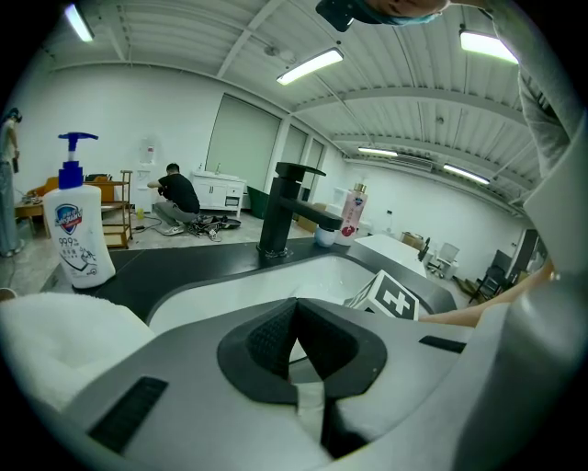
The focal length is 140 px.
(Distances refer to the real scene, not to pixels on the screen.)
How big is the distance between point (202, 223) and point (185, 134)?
1799mm

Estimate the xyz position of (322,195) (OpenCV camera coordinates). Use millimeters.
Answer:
(1006, -1320, 4998)

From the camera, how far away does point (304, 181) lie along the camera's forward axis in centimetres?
446.8

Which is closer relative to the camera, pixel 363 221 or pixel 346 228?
pixel 346 228

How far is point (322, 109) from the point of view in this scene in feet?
8.604

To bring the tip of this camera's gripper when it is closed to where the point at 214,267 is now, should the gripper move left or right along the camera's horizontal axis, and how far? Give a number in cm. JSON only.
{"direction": "left", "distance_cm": 13.4}

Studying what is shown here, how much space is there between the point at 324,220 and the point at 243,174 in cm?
343.9

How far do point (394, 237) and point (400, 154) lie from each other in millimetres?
2487

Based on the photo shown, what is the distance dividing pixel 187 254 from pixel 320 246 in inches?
12.58

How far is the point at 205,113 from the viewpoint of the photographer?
189.5 cm

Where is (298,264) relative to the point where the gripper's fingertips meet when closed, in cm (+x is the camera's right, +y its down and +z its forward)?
(-0.1, 1.7, 18.0)

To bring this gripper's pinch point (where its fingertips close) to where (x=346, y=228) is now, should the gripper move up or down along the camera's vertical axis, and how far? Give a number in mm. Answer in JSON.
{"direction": "up", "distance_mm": 62}

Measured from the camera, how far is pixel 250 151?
2939 mm

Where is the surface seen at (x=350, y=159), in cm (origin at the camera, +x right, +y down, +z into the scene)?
(209.6, -269.5, 470.5)

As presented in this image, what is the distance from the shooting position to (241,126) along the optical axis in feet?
8.315

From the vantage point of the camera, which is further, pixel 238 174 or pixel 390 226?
pixel 390 226

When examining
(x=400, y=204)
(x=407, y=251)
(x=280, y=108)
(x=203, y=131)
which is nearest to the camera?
(x=407, y=251)

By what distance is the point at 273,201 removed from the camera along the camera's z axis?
0.806 ft

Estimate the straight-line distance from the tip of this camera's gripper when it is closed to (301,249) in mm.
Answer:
236

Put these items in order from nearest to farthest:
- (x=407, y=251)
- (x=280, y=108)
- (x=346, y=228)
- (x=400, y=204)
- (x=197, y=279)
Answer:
(x=197, y=279) → (x=346, y=228) → (x=407, y=251) → (x=280, y=108) → (x=400, y=204)

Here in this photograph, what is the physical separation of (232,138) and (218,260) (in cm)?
334.7

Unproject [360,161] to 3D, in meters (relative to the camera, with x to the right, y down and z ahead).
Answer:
(2.384, -2.529, 4.469)

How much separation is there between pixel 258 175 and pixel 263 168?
0.208m

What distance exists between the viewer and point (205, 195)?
220.6 centimetres

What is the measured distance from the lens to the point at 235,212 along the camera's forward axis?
295.2cm

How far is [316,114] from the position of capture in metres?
2.904

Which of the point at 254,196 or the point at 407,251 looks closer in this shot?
the point at 407,251
